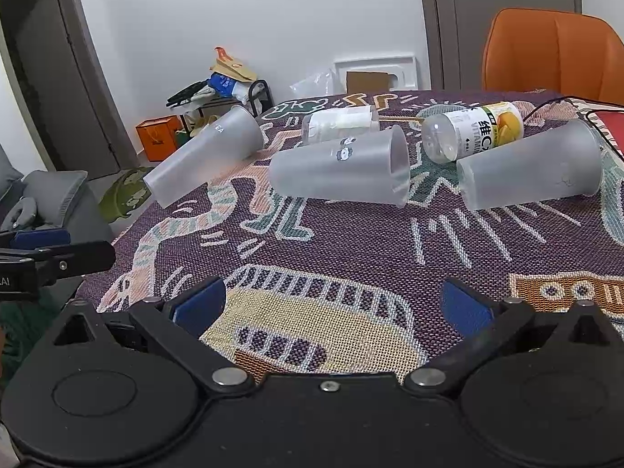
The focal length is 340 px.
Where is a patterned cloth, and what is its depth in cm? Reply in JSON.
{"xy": [334, 286], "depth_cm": 29.0}
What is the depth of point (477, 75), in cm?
162.1
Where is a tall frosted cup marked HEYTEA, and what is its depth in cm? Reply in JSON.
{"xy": [364, 168], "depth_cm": 32.9}
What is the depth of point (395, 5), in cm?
154.7
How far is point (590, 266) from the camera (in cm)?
23.0
